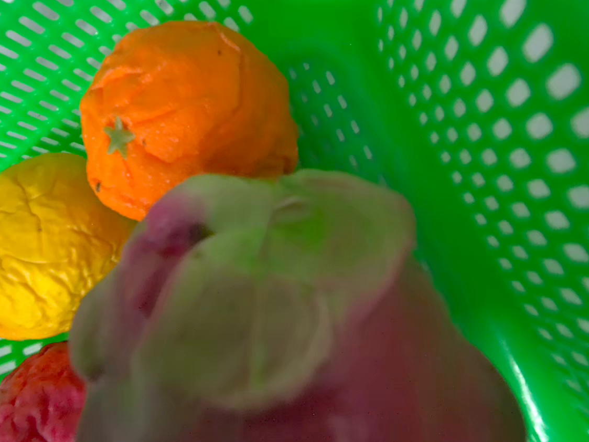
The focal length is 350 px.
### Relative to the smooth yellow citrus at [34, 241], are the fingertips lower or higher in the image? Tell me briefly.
In the image, the fingertips appear lower than the smooth yellow citrus at [34, 241].

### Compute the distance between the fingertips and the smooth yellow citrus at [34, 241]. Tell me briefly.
About 9.4 centimeters from the smooth yellow citrus at [34, 241].

